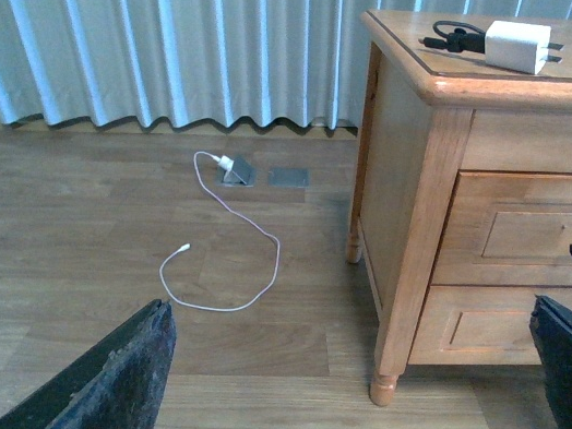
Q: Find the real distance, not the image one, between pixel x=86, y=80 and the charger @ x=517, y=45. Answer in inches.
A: approximately 57.1 in
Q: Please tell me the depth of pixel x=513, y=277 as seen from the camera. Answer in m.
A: approximately 0.502 m
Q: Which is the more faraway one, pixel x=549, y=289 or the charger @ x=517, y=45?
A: pixel x=549, y=289
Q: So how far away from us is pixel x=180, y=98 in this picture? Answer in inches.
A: approximately 61.6 in
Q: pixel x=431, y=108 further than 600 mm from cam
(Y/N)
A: N
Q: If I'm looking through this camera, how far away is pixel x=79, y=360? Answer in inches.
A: approximately 3.0 in
